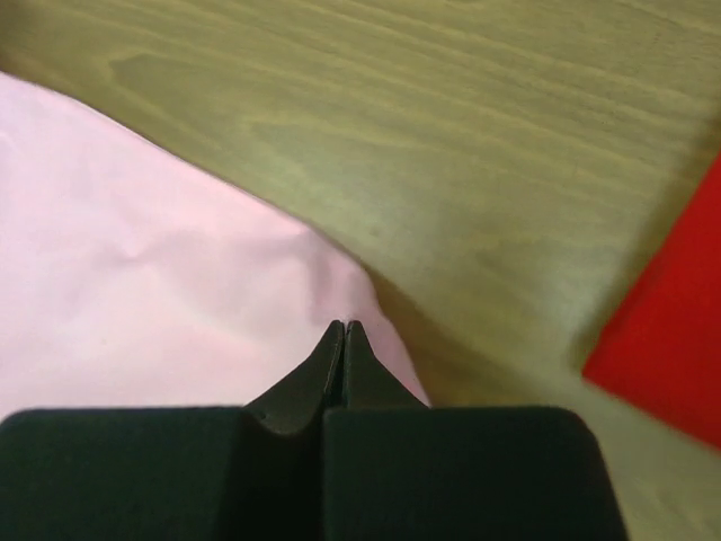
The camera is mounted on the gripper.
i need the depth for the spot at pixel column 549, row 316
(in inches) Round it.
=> 7 in.
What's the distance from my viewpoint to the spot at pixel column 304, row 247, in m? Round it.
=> 0.21 m.
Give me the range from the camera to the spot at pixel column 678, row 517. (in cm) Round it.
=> 17 cm.
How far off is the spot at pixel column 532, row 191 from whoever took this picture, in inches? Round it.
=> 7 in.
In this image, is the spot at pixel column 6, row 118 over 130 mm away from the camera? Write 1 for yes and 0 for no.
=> 1
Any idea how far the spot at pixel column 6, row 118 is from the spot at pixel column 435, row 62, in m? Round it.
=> 0.27 m.
